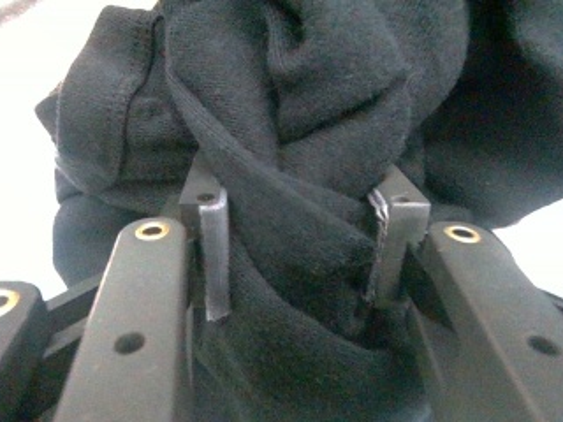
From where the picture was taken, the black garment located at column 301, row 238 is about 3 inches away.
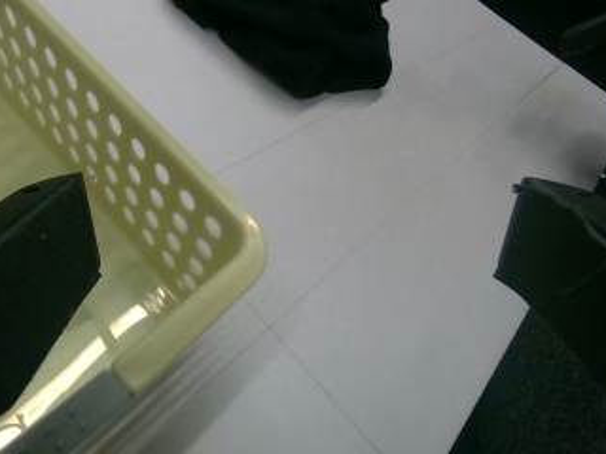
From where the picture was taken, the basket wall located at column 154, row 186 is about 7 inches away.
